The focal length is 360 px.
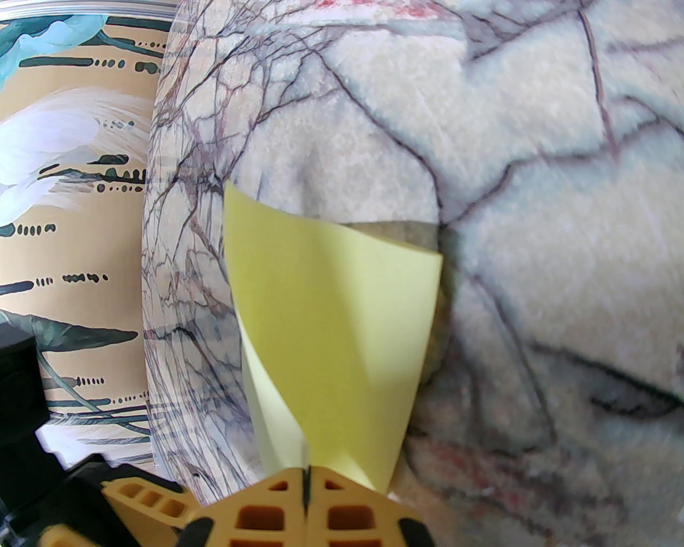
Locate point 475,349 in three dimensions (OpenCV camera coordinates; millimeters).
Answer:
(36, 16, 71)

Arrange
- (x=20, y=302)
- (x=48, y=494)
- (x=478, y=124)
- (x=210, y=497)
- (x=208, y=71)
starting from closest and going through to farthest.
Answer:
(x=478, y=124), (x=48, y=494), (x=208, y=71), (x=210, y=497), (x=20, y=302)

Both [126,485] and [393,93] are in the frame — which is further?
[126,485]

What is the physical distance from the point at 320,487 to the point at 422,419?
31mm

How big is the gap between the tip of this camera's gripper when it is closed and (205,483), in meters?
0.248

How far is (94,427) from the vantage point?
54.2 centimetres

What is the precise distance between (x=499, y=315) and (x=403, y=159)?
45mm

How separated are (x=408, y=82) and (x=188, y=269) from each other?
21.5 centimetres

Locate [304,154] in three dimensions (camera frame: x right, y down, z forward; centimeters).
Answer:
(-0.2, -4.4, 12.4)

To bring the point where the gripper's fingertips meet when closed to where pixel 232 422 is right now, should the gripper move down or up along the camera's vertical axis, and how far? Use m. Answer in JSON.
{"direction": "down", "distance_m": 0.037}

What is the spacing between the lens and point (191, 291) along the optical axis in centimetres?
25.2

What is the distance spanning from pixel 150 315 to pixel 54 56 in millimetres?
469

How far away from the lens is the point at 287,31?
0.132m

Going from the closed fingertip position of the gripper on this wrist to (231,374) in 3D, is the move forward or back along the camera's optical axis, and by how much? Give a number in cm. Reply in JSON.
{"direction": "forward", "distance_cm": 10.2}

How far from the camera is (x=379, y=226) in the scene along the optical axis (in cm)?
9.5

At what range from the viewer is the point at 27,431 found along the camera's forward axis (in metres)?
0.102

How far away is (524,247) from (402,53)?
0.204 ft

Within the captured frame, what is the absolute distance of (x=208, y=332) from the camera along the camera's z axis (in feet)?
0.727

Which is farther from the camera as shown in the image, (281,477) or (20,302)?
(20,302)

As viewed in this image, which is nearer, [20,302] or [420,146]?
[420,146]

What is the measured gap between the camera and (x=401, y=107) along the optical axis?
3.36 inches

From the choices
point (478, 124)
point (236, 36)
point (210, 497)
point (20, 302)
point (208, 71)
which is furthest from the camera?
point (20, 302)

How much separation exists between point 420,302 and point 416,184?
2.9cm

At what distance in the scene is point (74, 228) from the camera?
472 mm

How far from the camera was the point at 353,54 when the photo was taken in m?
0.099

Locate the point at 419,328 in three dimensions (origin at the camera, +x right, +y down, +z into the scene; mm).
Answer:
(26, 12, 82)

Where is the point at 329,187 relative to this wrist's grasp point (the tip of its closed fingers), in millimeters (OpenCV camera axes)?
(4, -77, 23)
